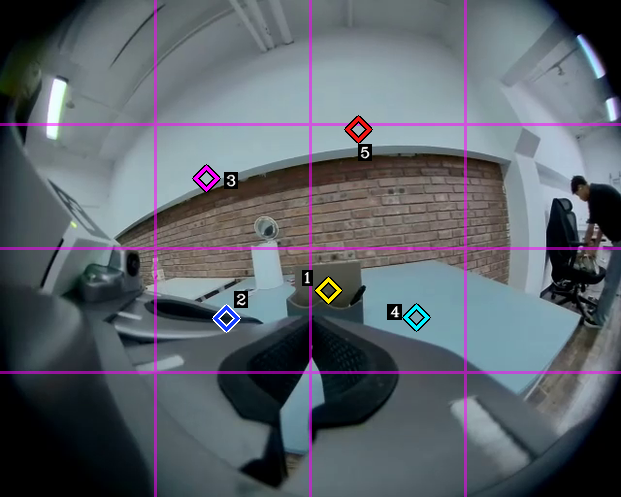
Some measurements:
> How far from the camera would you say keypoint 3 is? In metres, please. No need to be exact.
Approx. 0.78 m.
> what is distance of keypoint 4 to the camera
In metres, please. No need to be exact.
Approx. 0.29 m.
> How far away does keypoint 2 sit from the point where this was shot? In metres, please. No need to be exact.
Approx. 0.09 m.
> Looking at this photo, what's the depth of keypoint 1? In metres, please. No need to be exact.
Approx. 0.31 m.
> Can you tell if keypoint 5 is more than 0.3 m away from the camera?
Yes.
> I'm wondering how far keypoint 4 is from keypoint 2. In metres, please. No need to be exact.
Approx. 0.40 m.
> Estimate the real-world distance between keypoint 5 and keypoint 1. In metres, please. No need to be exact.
Approx. 0.81 m.
